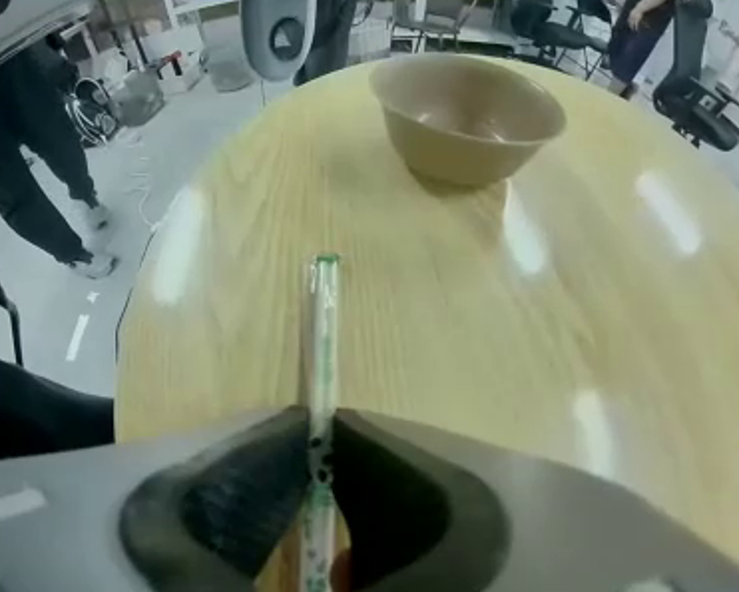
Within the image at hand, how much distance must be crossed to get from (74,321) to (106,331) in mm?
199

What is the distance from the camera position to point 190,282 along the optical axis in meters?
0.139

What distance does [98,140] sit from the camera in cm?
139.2

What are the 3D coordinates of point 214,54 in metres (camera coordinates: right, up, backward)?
(-1.045, 1.681, -1.511)

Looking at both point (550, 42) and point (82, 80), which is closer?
point (82, 80)

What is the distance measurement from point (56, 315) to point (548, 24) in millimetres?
3631

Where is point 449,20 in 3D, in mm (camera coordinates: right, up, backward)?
(587, 1751, -1477)

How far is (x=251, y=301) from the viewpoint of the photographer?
13.7 cm

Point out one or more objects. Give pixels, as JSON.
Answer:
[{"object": "bowl", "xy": [467, 118]}, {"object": "table", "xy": [620, 331]}]

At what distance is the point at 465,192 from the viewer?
0.595ft

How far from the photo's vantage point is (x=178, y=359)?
12.0 centimetres

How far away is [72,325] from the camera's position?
33.84 inches

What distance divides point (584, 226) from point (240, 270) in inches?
8.37

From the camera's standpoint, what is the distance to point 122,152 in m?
1.381

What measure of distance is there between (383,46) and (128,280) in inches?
72.29

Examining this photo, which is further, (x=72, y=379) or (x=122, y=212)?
(x=122, y=212)

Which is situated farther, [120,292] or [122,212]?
[122,212]

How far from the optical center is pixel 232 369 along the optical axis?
0.121 meters
